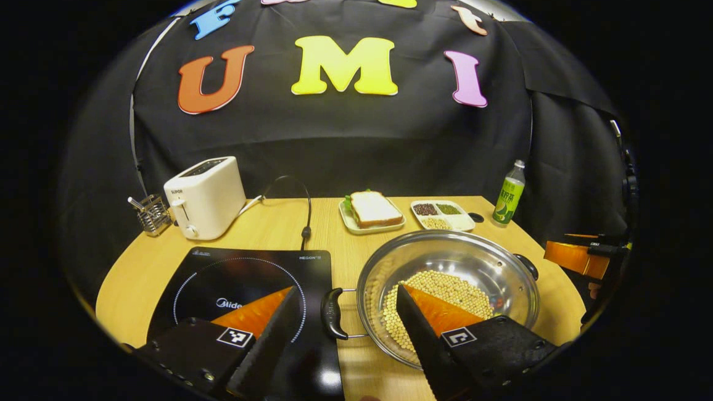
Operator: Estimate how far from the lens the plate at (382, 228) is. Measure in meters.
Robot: 0.442 meters.
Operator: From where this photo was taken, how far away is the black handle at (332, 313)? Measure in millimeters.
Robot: 185 millimeters.
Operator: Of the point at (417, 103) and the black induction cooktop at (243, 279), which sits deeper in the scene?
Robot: The point at (417, 103).
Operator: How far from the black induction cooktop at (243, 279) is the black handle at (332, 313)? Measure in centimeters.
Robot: 14.7 centimeters.
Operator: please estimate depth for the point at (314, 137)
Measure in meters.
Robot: 0.597 meters.
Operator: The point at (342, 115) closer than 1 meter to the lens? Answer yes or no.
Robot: Yes.
